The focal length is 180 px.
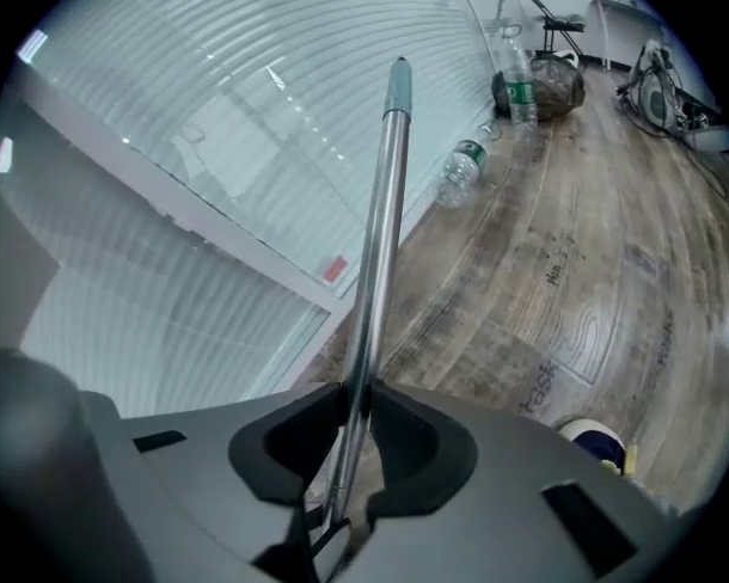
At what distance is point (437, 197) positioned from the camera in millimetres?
398

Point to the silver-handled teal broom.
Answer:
[378,231]

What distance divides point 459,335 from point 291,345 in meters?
0.32

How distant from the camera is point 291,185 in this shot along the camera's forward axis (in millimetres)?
225

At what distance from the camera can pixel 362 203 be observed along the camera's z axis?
31.7 cm

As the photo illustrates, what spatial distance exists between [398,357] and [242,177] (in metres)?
0.35

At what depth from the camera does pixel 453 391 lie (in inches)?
9.04

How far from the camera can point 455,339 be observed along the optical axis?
0.852 feet

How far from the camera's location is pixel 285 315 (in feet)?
1.08

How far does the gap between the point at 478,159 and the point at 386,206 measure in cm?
39.9

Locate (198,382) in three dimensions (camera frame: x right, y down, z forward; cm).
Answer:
(-32.4, 18.0, 25.3)

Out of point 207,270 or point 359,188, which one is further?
point 359,188

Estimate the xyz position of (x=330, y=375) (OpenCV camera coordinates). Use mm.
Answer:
(-69, 173, 346)

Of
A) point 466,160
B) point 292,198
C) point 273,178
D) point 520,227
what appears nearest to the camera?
point 273,178

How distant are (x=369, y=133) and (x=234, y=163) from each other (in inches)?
8.90

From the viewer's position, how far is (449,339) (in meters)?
0.26

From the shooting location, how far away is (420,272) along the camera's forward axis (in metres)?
0.34

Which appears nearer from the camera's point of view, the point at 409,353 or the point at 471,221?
the point at 409,353
